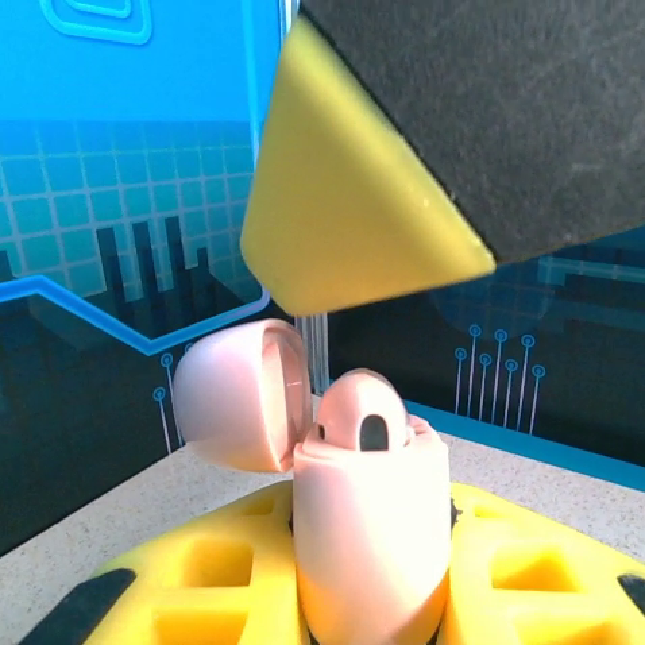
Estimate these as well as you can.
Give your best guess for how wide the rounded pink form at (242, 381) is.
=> 0.021 metres.
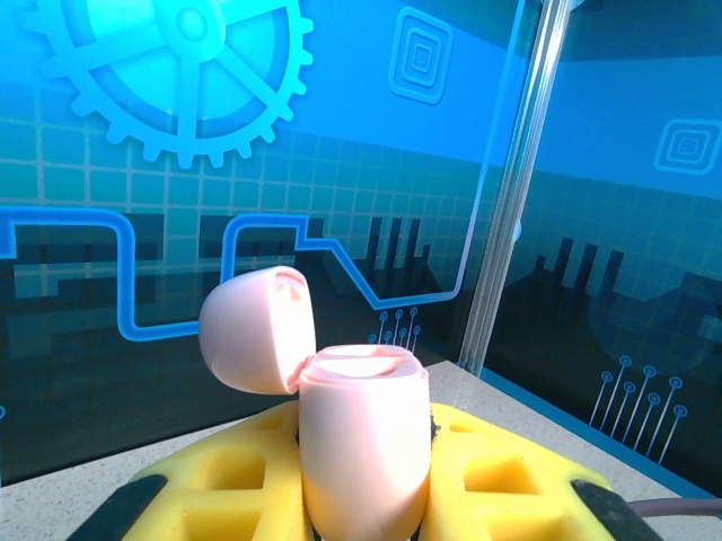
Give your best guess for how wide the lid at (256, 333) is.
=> 0.021 metres.
